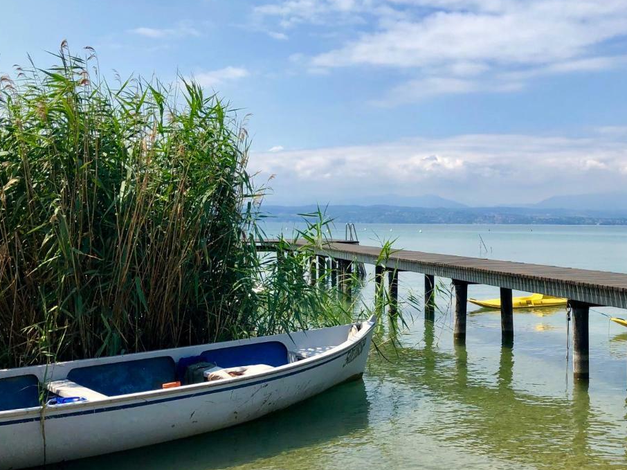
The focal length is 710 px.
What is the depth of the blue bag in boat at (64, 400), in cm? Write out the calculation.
Edges: (46, 401), (86, 398)
Physical size ≈ 35.0 cm
Size in pixels = √((86 − 46)² + (401 − 398)²) = 40 px
Depth = focal length × physical size / size in pixels = 710 × 35.0 / 40 = 621.2 cm
